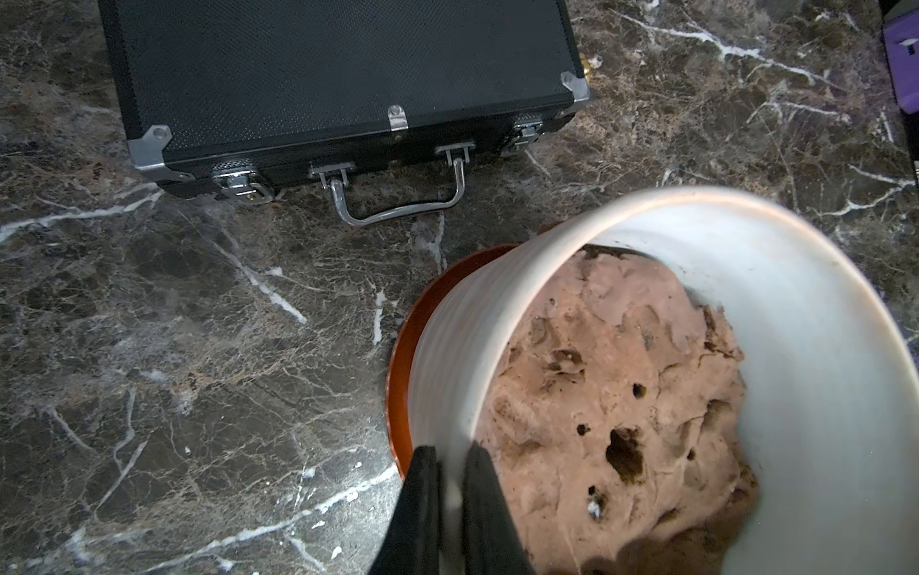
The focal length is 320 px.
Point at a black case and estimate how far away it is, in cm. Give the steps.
Location: (282, 92)
Endpoints: (119, 101), (585, 101)
Apparent size = 585 - 119 = 466 px
True size ≈ 29.2 cm
Depth = focal length * true size / apparent size = 320 * 29.2 / 466 = 20.1 cm
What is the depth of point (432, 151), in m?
0.257
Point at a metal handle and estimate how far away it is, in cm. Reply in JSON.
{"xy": [429, 206], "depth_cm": 26.2}
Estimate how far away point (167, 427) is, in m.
0.220
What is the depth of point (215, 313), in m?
0.232
